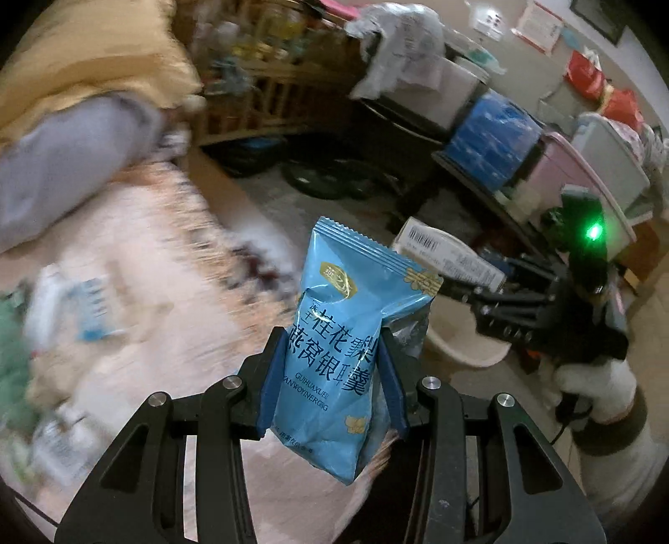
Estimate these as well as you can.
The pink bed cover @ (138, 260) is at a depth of 21 cm.
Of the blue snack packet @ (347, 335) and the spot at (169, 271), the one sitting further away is the spot at (169, 271).
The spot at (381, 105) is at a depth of 92 cm.
